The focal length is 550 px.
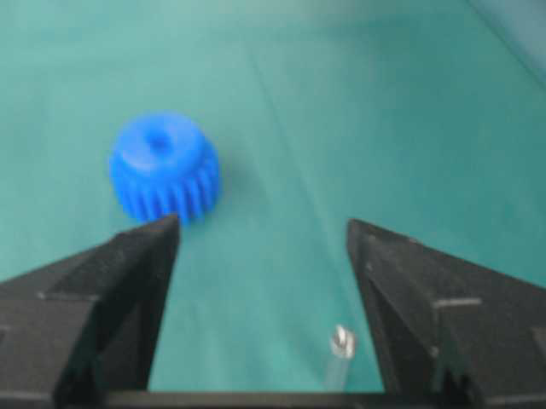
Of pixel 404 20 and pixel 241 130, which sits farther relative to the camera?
pixel 404 20

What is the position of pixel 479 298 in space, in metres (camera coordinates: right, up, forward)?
(0.037, -0.015, 0.098)

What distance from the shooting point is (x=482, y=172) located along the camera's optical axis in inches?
14.46

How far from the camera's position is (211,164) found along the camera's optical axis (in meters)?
0.331

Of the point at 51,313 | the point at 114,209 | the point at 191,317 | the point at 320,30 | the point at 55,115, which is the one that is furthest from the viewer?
the point at 320,30

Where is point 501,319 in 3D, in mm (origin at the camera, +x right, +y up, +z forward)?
(38, -18, 90)

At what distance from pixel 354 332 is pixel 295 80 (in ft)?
0.728

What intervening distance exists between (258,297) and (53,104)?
230 mm

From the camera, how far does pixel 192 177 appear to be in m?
0.322

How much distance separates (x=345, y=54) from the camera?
457mm

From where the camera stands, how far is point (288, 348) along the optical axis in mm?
284

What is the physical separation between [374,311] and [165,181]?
0.645 ft

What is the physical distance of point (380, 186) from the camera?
14.13 inches

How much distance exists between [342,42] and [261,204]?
196mm

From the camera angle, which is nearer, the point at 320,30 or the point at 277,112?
the point at 277,112

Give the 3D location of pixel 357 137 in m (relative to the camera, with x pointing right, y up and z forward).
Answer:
(0.062, 0.053, 0.390)

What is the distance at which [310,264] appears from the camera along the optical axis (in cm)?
31.8

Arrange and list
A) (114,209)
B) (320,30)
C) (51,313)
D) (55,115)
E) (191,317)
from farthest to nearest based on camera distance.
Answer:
(320,30)
(55,115)
(114,209)
(191,317)
(51,313)

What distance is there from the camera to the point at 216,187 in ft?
1.125

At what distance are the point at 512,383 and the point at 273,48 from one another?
1.369ft

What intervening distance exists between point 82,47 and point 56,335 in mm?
429

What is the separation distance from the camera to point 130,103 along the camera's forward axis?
41.5 cm

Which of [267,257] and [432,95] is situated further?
[432,95]
